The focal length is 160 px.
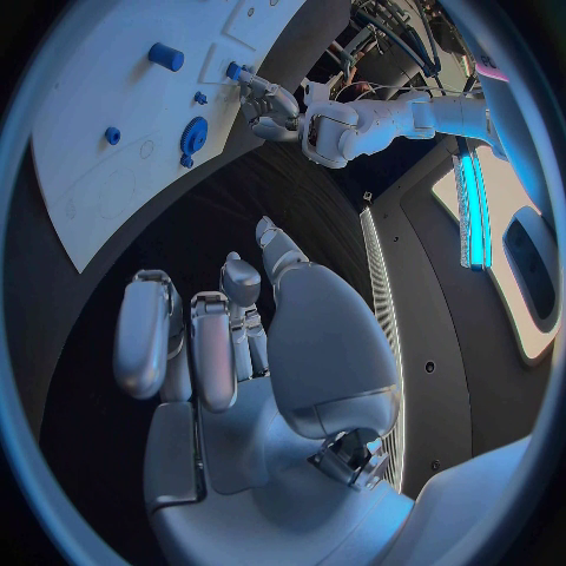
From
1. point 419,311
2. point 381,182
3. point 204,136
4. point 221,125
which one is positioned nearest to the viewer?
point 204,136

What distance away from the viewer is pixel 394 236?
6.038ft

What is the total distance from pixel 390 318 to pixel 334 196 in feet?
5.405

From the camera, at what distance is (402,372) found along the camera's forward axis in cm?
101.9

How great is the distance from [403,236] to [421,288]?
75.4cm

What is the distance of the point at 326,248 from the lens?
127.3 centimetres

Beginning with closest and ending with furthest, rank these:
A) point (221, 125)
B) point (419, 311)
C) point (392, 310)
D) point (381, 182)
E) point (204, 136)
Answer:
point (204, 136) < point (221, 125) < point (419, 311) < point (392, 310) < point (381, 182)

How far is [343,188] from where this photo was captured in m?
2.717

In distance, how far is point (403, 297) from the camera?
1.348 m

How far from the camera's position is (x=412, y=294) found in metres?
1.278

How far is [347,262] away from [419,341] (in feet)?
2.968

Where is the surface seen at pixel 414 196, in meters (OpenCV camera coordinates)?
(2.056, -1.053, 1.752)

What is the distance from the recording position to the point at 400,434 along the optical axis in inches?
29.63

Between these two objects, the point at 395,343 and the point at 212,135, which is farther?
the point at 395,343

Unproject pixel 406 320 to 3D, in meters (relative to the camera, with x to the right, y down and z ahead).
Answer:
(1.221, 0.284, 1.220)

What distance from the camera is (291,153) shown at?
187.7 cm

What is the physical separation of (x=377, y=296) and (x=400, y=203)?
1.425m

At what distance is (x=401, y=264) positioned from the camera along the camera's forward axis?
5.088 feet

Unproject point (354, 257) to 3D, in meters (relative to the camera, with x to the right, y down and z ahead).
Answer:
(0.864, -0.233, 1.690)

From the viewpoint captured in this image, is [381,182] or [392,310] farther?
[381,182]

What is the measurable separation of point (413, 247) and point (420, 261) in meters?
0.228

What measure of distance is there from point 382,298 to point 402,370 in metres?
0.737

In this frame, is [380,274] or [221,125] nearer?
[221,125]
